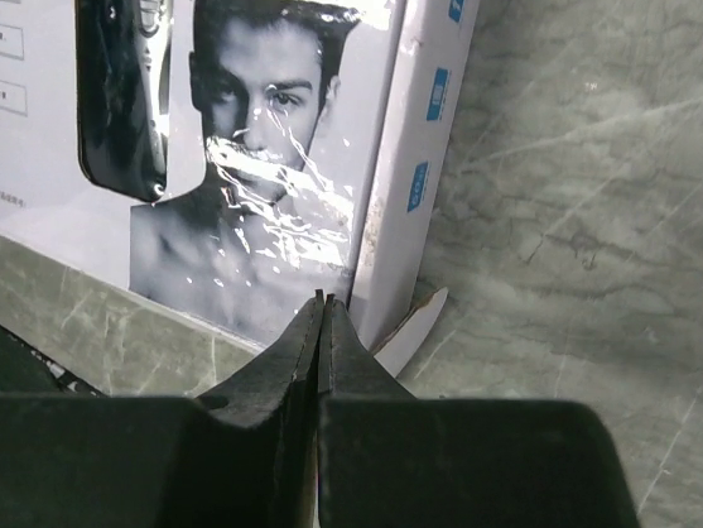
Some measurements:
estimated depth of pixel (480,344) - 20 cm
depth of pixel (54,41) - 17 cm
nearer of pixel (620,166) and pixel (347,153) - Pixel (347,153)
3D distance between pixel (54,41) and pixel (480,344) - 20 cm
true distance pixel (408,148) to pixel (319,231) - 4 cm
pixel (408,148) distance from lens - 14 cm
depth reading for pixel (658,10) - 15 cm
